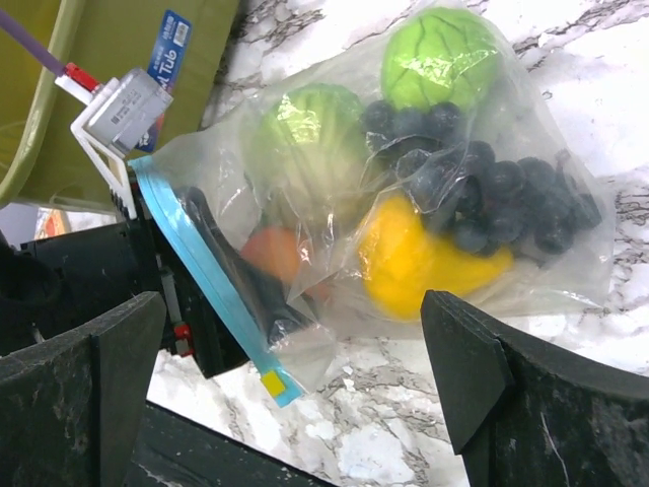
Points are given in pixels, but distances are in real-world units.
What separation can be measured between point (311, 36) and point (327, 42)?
0.82 inches

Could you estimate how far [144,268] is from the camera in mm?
223

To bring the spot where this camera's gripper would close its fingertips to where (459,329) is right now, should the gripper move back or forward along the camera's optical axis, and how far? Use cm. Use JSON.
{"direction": "back", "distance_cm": 3.2}

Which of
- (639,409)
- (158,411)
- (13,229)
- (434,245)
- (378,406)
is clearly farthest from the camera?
(13,229)

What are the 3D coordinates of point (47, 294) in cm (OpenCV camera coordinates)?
(-13.4, 2.5, 20.8)

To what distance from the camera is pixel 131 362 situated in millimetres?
118

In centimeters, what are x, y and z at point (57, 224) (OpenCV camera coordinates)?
(-38.9, -2.7, 62.6)

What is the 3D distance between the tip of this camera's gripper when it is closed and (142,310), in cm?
4.8

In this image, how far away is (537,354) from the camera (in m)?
0.090

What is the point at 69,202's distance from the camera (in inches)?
14.68

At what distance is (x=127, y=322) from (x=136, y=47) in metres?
0.299

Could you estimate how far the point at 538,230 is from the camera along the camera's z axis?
22.6 cm

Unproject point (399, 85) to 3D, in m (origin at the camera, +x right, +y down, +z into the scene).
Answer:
(0.041, -0.087, 0.244)

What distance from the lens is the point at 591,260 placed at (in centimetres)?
24.2

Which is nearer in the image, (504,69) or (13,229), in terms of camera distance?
(504,69)

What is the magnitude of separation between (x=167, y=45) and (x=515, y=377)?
0.374 meters

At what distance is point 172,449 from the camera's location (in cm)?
42.5

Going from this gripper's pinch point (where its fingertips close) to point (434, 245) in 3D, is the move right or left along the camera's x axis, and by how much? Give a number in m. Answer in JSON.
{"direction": "right", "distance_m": 0.067}

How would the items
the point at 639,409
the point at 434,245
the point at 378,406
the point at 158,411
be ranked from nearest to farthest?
the point at 639,409
the point at 434,245
the point at 378,406
the point at 158,411

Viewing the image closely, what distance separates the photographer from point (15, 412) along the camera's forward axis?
0.237 ft

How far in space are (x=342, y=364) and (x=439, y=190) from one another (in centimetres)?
16.5

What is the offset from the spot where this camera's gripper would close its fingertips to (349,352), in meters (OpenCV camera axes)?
(0.029, 0.061, 0.175)

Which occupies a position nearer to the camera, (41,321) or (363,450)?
(41,321)

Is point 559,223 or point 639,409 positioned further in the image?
point 559,223

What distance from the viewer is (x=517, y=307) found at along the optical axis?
25.9 cm

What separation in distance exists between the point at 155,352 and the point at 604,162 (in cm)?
24.9

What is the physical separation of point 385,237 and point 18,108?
0.514 m
